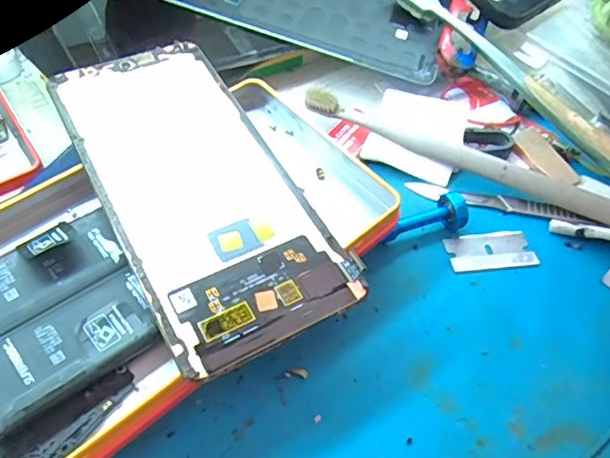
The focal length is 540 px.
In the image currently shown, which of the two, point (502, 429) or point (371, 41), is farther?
point (371, 41)

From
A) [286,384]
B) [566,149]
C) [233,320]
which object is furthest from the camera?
[566,149]

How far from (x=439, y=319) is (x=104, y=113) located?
0.541 ft

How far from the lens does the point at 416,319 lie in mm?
218

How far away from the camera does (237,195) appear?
8.25 inches

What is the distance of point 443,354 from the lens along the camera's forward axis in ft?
0.69

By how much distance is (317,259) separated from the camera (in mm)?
196

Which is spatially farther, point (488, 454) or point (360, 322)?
point (360, 322)

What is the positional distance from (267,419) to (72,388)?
6.6 centimetres

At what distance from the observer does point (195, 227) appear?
19.9cm

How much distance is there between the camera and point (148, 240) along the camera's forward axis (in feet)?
0.63

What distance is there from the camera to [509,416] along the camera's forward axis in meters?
0.20

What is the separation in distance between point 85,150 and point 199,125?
47 millimetres

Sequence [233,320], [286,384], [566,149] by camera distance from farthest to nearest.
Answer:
[566,149] → [286,384] → [233,320]

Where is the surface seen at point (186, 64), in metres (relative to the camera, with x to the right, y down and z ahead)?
(-0.055, -0.077, 0.250)

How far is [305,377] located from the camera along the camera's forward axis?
0.20m

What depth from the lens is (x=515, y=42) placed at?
0.31m

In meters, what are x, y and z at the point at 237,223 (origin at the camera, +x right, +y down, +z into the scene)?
(-0.025, -0.002, 0.201)

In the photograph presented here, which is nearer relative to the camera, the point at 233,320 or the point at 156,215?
the point at 233,320

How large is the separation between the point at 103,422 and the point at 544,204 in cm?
21.1

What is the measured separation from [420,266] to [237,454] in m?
0.11

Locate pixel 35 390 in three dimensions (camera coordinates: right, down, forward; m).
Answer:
(-0.084, 0.050, 0.166)

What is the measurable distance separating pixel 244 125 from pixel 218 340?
100mm
